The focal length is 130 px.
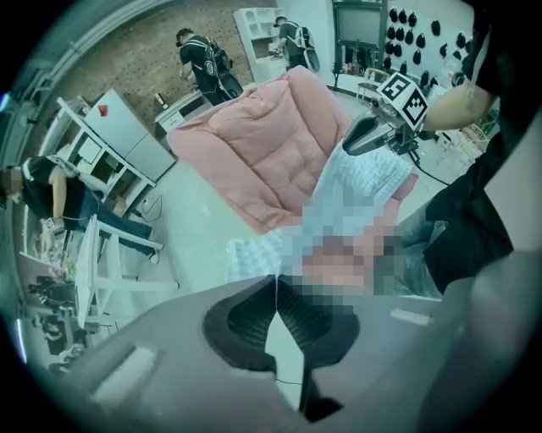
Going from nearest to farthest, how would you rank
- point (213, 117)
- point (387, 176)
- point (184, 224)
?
1. point (213, 117)
2. point (387, 176)
3. point (184, 224)

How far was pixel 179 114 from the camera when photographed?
1.37 m

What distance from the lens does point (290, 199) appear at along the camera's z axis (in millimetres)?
583

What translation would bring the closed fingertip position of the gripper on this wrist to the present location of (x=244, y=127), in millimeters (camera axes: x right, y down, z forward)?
(-113, -346, 275)

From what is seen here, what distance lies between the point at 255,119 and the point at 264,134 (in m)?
0.07

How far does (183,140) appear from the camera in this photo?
304mm

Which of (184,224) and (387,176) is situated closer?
(387,176)

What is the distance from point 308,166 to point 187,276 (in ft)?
4.43

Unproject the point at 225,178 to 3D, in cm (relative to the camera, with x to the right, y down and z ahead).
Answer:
(-14.3, -9.8, 35.2)

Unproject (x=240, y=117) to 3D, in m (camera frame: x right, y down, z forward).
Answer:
(-0.117, -0.317, 0.364)

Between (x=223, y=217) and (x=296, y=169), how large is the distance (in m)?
0.87

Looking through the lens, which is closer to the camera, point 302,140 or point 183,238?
point 302,140

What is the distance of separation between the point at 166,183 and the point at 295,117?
2153 mm

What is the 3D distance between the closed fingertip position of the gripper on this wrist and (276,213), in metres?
0.30

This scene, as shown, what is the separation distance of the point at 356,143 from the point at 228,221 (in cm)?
112.2

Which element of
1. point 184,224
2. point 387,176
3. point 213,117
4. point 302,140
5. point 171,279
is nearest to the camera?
point 213,117

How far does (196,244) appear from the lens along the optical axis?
1.11 metres

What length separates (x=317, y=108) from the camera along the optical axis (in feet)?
1.51

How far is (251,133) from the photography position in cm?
41.0

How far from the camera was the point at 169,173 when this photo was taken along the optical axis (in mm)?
1740

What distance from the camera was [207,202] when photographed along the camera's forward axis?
1289mm

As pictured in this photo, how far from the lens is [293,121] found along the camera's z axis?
511 millimetres

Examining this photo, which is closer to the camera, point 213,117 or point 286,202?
point 213,117

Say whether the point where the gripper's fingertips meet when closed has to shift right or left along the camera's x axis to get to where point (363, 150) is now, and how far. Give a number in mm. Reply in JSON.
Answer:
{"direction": "right", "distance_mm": 182}

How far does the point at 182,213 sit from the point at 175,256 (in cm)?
49.9

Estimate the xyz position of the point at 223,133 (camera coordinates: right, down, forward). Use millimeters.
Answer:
(-170, -260, 363)

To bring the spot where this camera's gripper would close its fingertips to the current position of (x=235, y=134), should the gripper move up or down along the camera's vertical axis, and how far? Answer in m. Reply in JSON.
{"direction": "up", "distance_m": 0.317}
